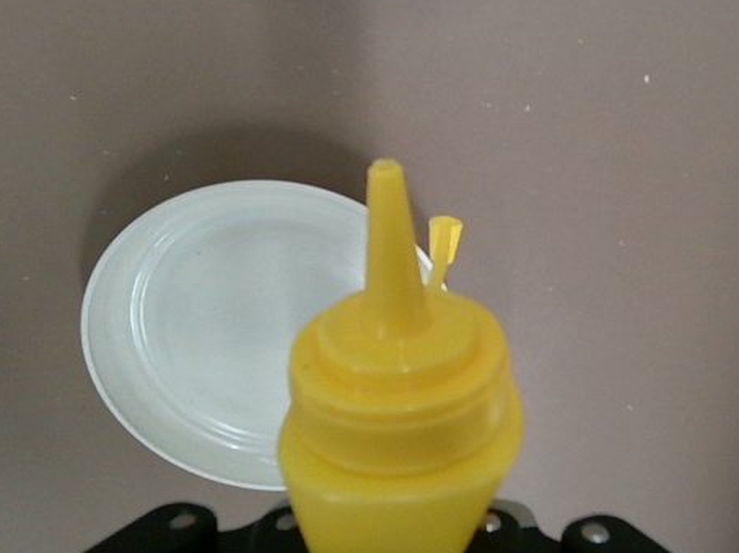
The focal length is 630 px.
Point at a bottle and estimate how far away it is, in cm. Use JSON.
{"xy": [402, 423], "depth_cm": 9.7}
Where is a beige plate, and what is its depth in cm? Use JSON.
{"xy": [199, 324], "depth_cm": 35.2}
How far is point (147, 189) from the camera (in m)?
0.316
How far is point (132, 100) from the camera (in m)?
0.296
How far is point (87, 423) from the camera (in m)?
0.383
